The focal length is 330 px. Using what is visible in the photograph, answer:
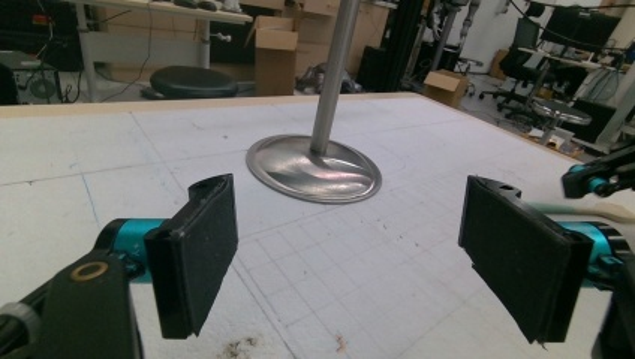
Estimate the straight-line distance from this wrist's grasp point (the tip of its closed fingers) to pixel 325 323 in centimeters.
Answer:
10.9

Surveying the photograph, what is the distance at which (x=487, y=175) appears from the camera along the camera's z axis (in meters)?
0.426

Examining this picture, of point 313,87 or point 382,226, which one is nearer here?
point 382,226

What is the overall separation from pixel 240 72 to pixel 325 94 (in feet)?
7.553

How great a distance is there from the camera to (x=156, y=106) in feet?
1.368

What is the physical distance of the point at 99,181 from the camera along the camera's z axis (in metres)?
0.262

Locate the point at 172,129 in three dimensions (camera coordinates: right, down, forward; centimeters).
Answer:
(-16.3, -5.6, 36.9)

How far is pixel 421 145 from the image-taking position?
1.561 feet

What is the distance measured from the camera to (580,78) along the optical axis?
10.826ft

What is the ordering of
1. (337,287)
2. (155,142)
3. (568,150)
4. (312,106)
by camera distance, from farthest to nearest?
1. (568,150)
2. (312,106)
3. (155,142)
4. (337,287)

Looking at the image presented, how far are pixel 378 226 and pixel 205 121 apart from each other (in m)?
0.254

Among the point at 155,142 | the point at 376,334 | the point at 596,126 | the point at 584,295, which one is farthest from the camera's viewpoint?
the point at 596,126

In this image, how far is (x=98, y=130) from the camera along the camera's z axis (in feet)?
1.096

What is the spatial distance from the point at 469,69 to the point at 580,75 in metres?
1.054

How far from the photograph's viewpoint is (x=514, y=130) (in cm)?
287.2

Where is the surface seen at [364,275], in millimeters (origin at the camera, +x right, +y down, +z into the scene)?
(34, 69, 227)

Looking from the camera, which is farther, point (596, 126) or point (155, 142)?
point (596, 126)

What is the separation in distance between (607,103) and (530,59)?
83.9 centimetres

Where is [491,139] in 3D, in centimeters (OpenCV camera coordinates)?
(30.9, -6.7, 56.7)

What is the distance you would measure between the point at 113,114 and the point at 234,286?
11.50 inches

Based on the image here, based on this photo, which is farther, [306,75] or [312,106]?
[306,75]

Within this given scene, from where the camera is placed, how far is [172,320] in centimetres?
6.8

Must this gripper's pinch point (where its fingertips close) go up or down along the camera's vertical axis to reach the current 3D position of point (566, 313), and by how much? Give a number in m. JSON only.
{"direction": "down", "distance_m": 0.022}

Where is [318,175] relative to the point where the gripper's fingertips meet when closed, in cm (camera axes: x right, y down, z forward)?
(-0.9, -0.9, 21.1)

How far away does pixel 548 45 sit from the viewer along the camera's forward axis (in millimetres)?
3269

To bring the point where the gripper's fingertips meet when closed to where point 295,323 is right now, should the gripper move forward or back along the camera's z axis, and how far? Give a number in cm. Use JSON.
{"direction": "forward", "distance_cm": 7.2}

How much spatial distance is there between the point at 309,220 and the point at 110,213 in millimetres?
149
